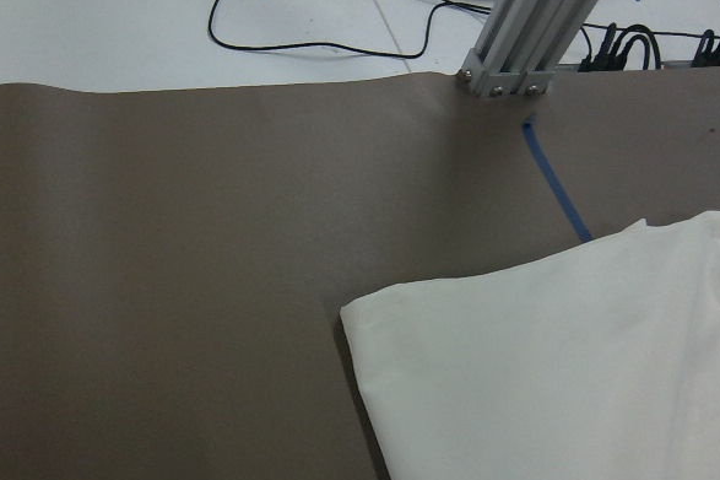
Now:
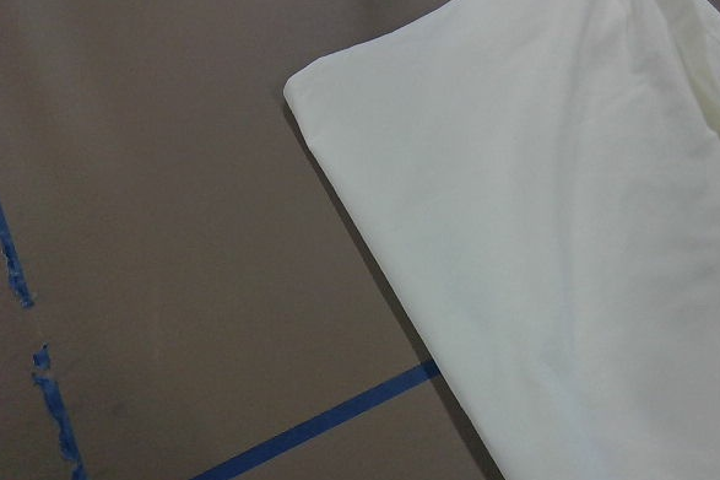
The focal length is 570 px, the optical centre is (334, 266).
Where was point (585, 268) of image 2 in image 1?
out of view
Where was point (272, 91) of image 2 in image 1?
[325, 301]
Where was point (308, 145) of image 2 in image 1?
[359, 385]
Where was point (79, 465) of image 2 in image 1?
out of view
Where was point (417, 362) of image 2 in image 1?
out of view
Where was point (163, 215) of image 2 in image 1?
[149, 441]
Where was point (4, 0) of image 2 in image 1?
[25, 105]
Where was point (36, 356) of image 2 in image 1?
out of view
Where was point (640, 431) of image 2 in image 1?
out of view
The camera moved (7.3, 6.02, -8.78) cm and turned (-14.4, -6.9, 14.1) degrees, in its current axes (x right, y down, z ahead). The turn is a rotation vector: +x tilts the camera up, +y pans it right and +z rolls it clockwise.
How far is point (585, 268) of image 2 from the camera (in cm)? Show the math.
In image 1: out of view, so can't triangulate
Depth by eye: about 35.1 cm
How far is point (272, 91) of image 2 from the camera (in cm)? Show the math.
In image 1: (325, 301)
Lens distortion: small
Corrected for the turn = (325, 301) rotated by (14.4, 6.9, -14.1) degrees = (385, 150)
Disparity in x = 385 - 272 = 113 px
Pixels from centre = 385 - 334 = 51 px
Depth = (focal length * move right - pixels from centre * move ahead) / disparity = (570 * 7.3 - 51 * (-8.78)) / 113 = (4161 - (-447.78)) / 113 = 4608.78 / 113 = 40.8 cm
